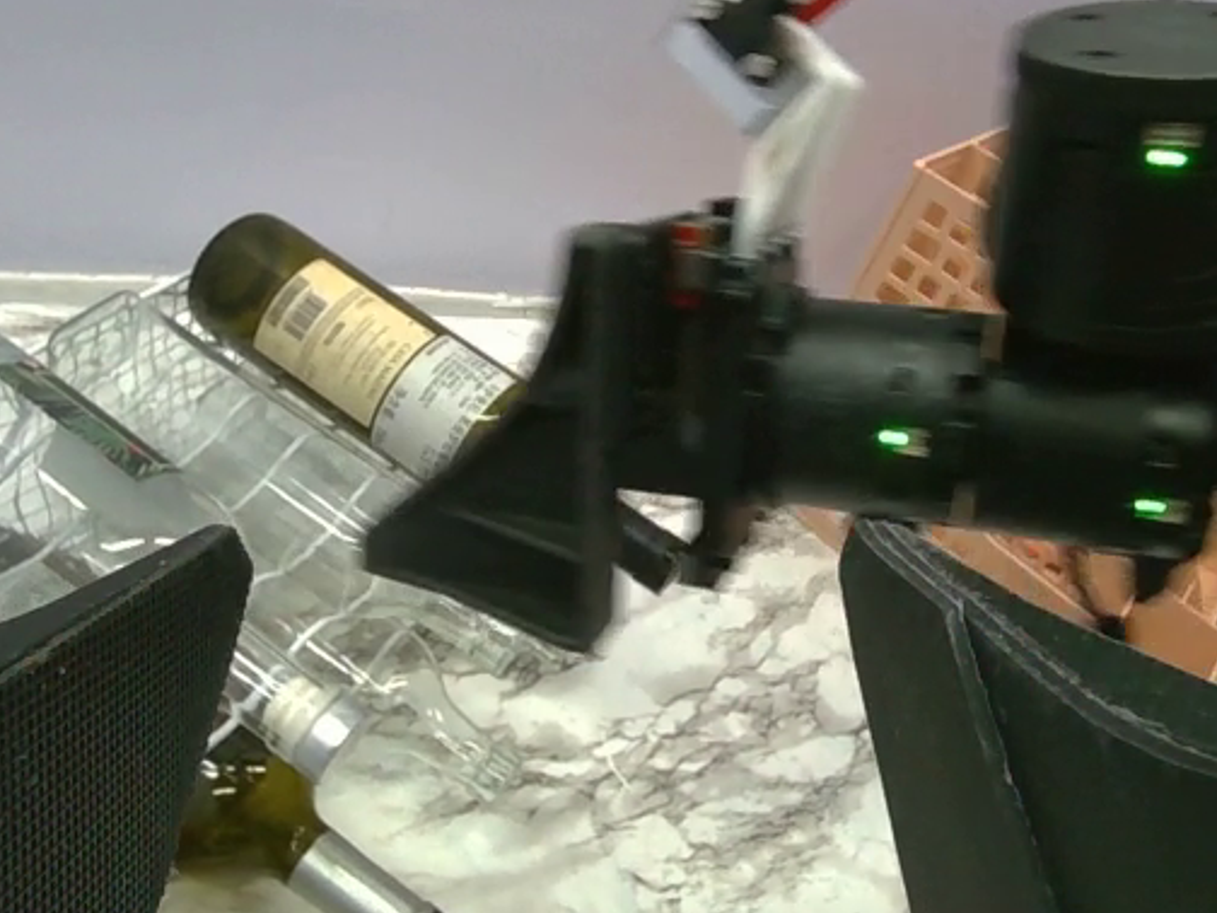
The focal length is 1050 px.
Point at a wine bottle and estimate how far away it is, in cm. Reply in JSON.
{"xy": [281, 298], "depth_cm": 52.9}
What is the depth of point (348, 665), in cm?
57.7
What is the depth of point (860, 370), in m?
0.250
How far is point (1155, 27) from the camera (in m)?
0.212
